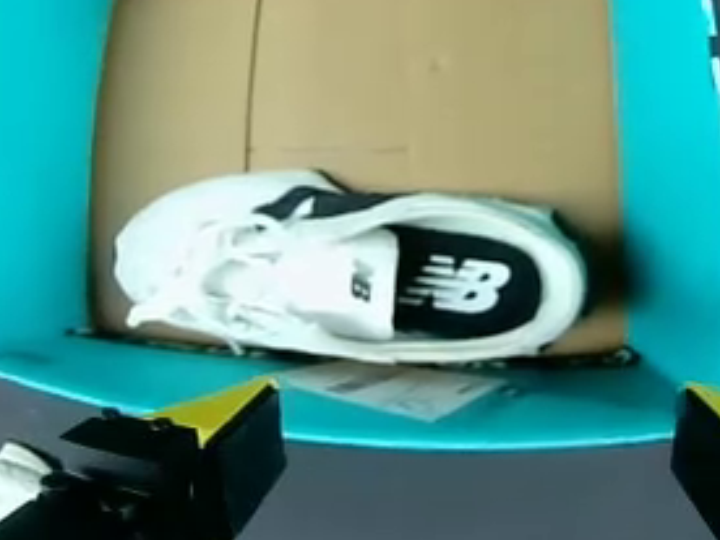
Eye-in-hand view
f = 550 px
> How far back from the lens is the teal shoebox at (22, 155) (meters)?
The camera is 0.319 m from the teal shoebox at (22, 155).
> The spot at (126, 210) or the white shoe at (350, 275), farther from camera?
I'd go with the spot at (126, 210).
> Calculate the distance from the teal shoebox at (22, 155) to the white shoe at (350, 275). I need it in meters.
Somewhere around 0.242 m.
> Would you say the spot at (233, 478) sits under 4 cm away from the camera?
no
